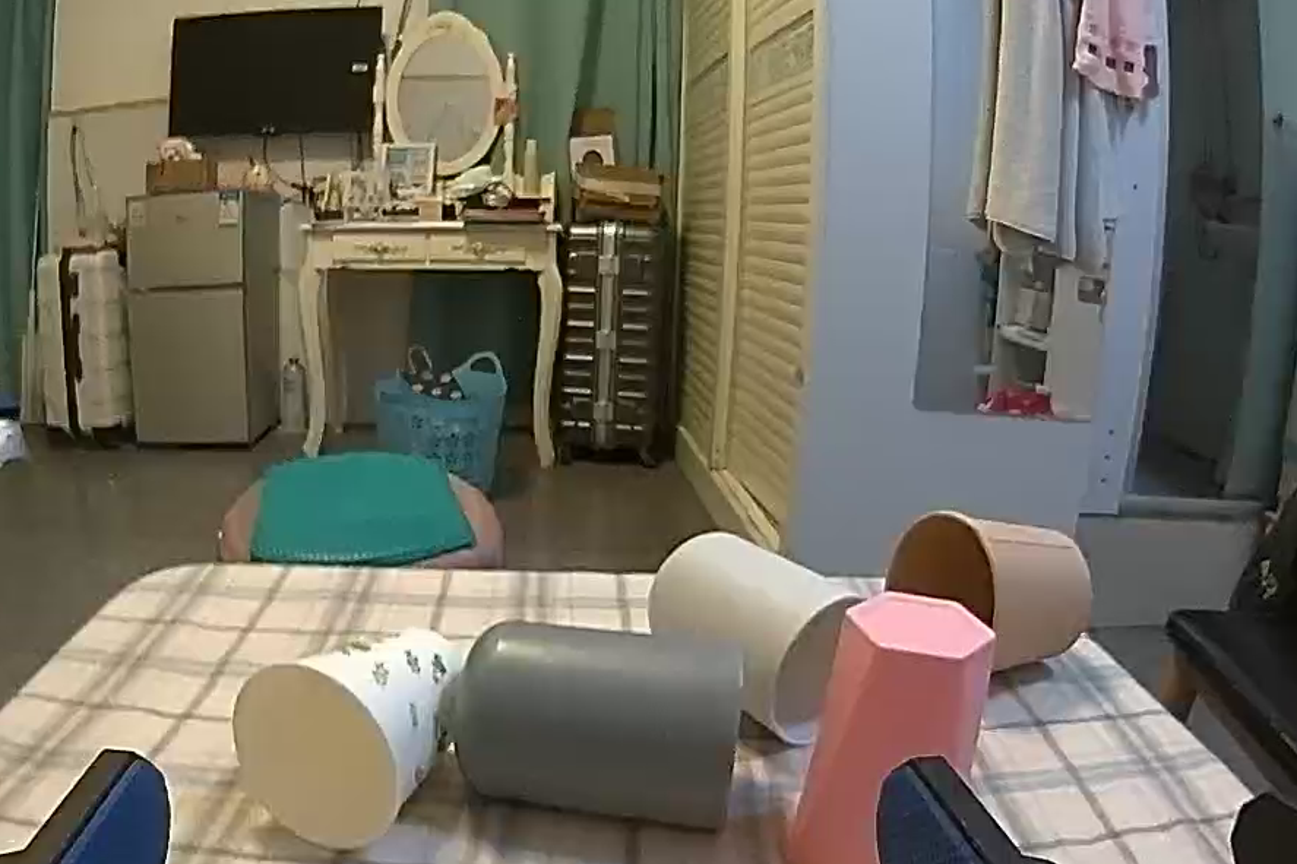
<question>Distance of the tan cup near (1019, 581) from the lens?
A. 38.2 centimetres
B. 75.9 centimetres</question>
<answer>A. 38.2 centimetres</answer>
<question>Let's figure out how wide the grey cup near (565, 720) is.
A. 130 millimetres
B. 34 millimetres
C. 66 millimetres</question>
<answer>C. 66 millimetres</answer>
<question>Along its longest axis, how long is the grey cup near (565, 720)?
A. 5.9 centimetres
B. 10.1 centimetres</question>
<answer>B. 10.1 centimetres</answer>
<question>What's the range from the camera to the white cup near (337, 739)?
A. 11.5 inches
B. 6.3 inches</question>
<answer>A. 11.5 inches</answer>
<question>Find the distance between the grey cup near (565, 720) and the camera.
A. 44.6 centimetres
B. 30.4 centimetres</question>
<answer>B. 30.4 centimetres</answer>
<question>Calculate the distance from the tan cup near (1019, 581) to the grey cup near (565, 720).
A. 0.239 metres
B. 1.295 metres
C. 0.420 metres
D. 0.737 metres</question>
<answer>A. 0.239 metres</answer>
